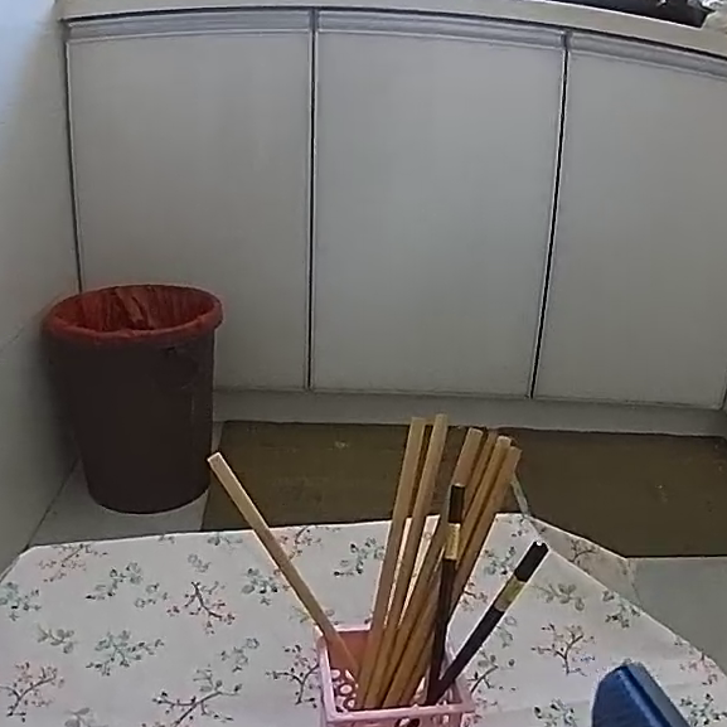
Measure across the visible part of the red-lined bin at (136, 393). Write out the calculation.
Actual size ≈ 37.5 cm
Edge pixels: (132, 284), (132, 514)
Size in pixels = 514 − 284 = 230 px
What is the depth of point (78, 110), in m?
1.146
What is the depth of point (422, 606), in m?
0.432
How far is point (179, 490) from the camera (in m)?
1.208
